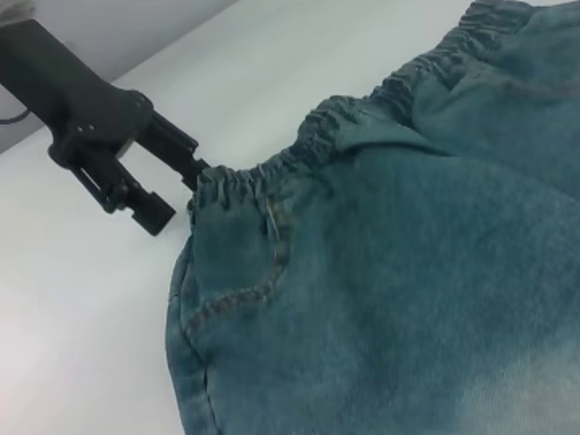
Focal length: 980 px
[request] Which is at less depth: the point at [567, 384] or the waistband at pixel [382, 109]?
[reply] I'd say the point at [567, 384].
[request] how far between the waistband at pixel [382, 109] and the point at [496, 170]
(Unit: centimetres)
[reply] The distance is about 11.6 centimetres.
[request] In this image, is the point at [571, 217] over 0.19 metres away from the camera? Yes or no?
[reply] Yes
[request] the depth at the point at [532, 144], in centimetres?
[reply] About 50.2 centimetres from the camera.
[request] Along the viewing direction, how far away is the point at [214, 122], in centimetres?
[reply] Around 70.9 centimetres.
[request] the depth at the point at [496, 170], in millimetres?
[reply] It's about 494 millimetres away.
